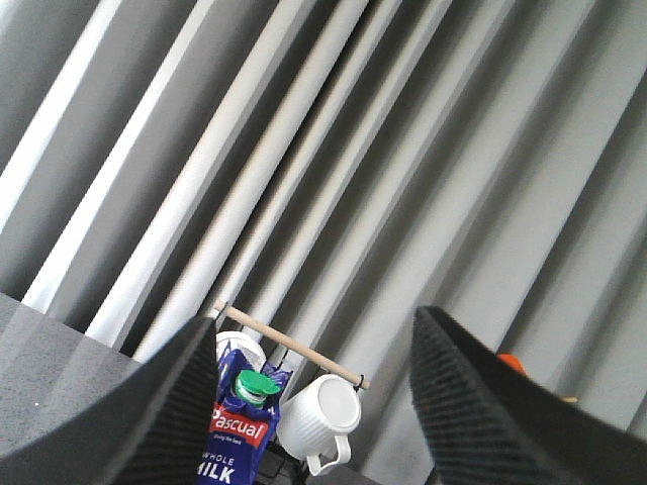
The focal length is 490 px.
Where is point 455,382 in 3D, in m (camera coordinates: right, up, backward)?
(0.024, -0.030, -0.092)

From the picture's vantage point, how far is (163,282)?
2.728ft

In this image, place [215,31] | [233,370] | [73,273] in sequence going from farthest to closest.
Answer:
[215,31]
[73,273]
[233,370]

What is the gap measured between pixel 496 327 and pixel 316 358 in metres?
0.371

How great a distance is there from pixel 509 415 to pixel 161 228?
0.782 m

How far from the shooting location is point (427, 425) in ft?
0.356

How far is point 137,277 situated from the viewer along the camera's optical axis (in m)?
0.792

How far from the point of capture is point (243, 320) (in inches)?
26.71

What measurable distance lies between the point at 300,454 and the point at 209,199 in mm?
423

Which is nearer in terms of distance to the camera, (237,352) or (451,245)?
(237,352)

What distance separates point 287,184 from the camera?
82.1cm

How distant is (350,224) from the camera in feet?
2.821

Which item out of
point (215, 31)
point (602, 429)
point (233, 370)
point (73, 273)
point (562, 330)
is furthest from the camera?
point (562, 330)

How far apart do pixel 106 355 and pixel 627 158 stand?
962mm

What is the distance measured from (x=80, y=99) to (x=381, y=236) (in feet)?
1.798

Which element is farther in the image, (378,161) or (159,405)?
(378,161)

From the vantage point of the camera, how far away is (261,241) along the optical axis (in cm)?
82.1

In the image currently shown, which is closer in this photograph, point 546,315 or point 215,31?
point 215,31

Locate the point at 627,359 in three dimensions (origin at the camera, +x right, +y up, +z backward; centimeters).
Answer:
(57.5, -26.4, -94.8)

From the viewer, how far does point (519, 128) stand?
2.870ft

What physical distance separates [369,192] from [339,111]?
148 millimetres

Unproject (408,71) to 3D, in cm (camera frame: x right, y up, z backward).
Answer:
(14.5, 25.4, -84.9)

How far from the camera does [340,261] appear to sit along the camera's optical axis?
0.855 m
